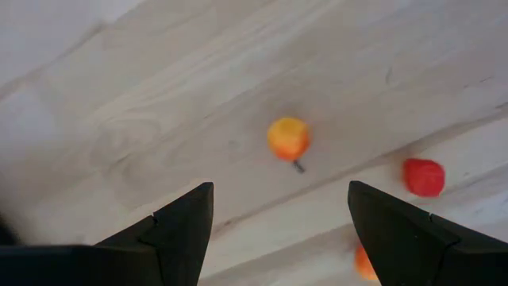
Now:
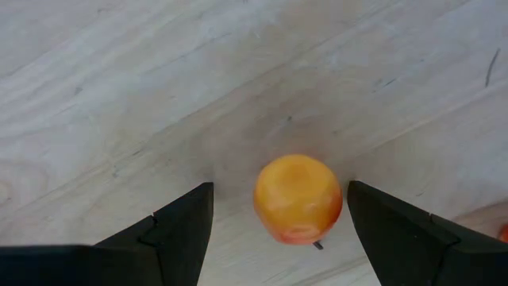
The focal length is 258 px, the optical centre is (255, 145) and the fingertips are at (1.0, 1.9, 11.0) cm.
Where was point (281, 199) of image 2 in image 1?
[280, 138]
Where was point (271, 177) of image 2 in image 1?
[275, 129]
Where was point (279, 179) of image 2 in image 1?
[278, 129]
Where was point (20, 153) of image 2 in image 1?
[148, 116]
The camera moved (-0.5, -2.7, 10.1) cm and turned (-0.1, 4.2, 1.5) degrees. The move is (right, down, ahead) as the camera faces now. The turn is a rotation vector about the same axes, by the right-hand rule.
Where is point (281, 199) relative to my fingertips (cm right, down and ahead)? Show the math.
In image 1: (280, 138)
Lens distortion: small
Without the rotation = (280, 138) rotated by (0.1, -4.2, -1.5) degrees = (261, 137)
Shift in y = 137 - 199 = -62 px
Pixels from centre = 137 - 145 = -8 px
Depth = (focal length * move down - pixels from centre * move ahead) / shift = (258 * (-2.7) - (-8) * 10.1) / (-62) = (-696.6 - (-80.8)) / (-62) = -615.8 / (-62) = 9.9 cm
Right of the camera = (x - centre x) * depth / focal length = (281 - 255) * 9.9 / 258 = 1.0 cm
Down from the camera = (y - centre y) * depth / focal length = (199 - 145) * 9.9 / 258 = 2.1 cm
From the fingertips = (right, down, depth) - fingertips = (1.0, 2.1, 9.9) - (1.0, 1.9, 11.0) = (0.0, 0.2, -1.1) cm
Would closing now pinch that exact spot? yes
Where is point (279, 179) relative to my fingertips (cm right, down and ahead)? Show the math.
In image 1: (278, 129)
Lens distortion: small
Without the rotation = (278, 129) rotated by (0.1, -4.2, -1.5) degrees = (259, 128)
Shift in y = 128 - 179 = -51 px
Pixels from centre = 128 - 145 = -17 px
Depth = (focal length * move down - pixels from centre * move ahead) / shift = (258 * (-2.7) - (-17) * 10.1) / (-51) = (-696.6 - (-171.7)) / (-51) = -524.9 / (-51) = 10.3 cm
Right of the camera = (x - centre x) * depth / focal length = (279 - 255) * 10.3 / 258 = 1.0 cm
Down from the camera = (y - centre y) * depth / focal length = (179 - 145) * 10.3 / 258 = 1.4 cm
From the fingertips = (right, down, depth) - fingertips = (1.0, 1.4, 10.3) - (1.0, 1.9, 11.0) = (0.0, -0.5, -0.7) cm
Would closing now pinch that exact spot? yes
